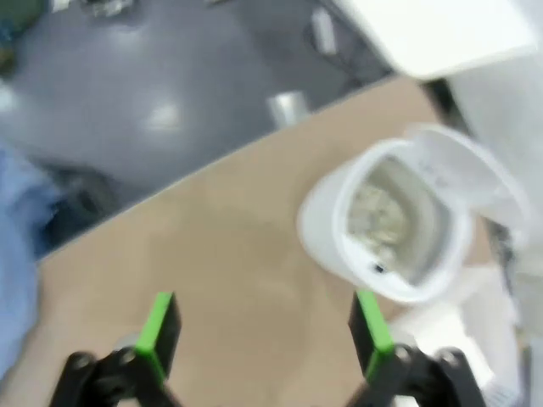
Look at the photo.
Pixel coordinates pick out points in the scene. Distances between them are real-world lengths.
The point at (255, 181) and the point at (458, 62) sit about 43.0 centimeters from each other.
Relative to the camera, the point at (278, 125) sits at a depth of 130.3 centimeters.
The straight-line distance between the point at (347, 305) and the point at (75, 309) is 35.5 centimeters.
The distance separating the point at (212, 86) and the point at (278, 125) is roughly 34.3 centimeters.
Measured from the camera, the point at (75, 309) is 32.6 centimeters away.
